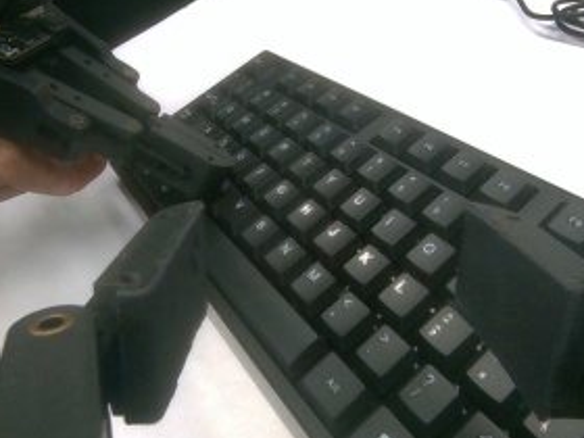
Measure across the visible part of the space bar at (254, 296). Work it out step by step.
Physical size ≈ 1.6 cm
Endpoints: (238, 311), (269, 284)
Size in the image = √((269 - 238)² + (311 - 284)²) = 41 px
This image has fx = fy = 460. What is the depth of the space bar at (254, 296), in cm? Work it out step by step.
Distance = focal length × physical size / size in the image = 460 × 1.6 / 41 = 18.0 cm
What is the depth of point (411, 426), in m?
0.134
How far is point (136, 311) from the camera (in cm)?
6.6
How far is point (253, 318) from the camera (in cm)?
17.3
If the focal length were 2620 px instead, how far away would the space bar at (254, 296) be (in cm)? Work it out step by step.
Distance = focal length × physical size / size in the image = 2620 × 1.6 / 41 = 102.2 cm
